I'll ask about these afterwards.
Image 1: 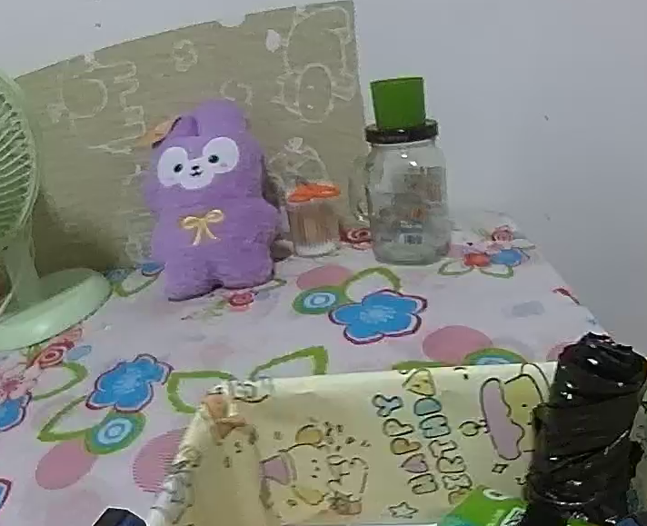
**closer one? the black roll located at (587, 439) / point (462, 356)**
It's the black roll located at (587, 439).

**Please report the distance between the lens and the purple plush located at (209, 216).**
Depth: 563mm.

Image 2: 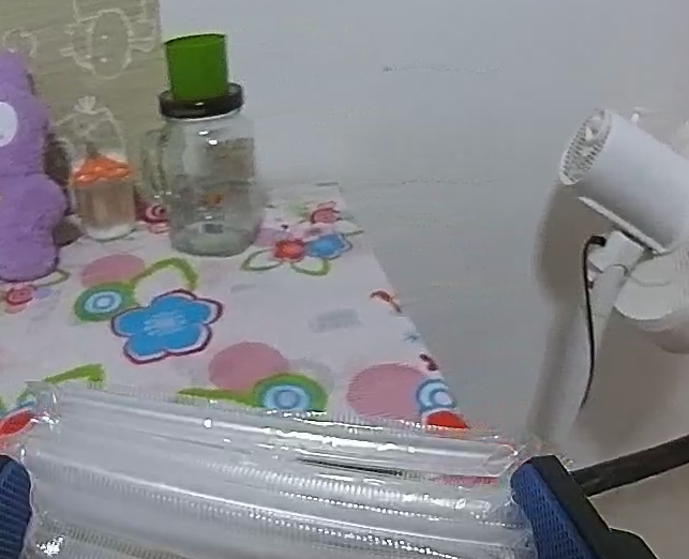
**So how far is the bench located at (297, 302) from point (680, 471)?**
My estimate is 1149mm.

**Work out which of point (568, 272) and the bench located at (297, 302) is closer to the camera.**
The bench located at (297, 302) is closer to the camera.

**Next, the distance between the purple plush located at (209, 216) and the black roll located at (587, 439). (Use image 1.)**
It comes to 451mm.

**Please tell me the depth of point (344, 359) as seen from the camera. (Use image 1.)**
Looks like 422mm.

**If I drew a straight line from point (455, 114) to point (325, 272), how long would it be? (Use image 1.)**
Around 258mm, point to point.

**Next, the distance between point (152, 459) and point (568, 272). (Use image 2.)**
Estimated: 839mm.

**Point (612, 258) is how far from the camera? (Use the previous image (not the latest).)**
718mm, roughly.

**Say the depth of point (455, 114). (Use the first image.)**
Maybe 652mm.

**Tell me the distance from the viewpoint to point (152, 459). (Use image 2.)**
110mm, roughly.

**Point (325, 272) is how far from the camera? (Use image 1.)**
Maybe 581mm.

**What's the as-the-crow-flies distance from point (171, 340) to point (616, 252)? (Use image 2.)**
approx 473mm

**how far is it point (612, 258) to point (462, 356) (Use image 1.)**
It's about 449mm.

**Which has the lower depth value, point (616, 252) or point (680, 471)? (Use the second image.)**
Point (616, 252), by the look of it.

